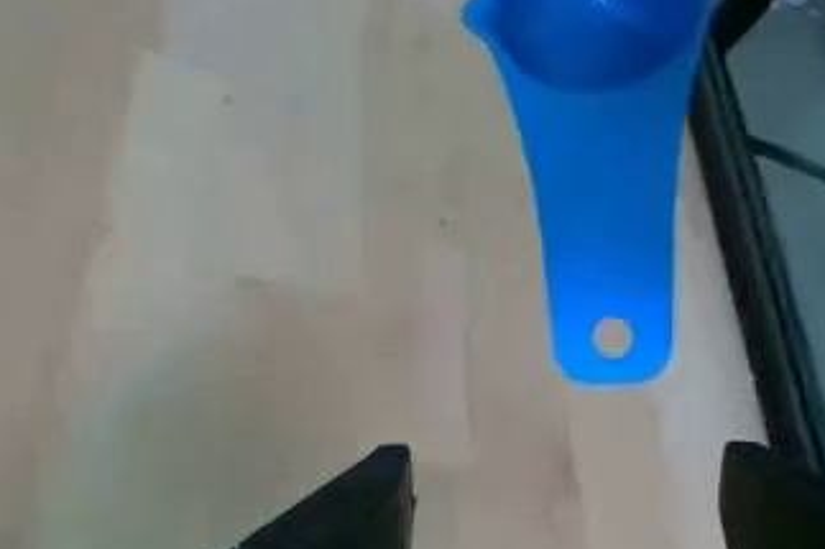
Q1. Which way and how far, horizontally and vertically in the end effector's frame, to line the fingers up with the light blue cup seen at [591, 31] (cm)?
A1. Move 1.7 cm to the right and 5.4 cm up.

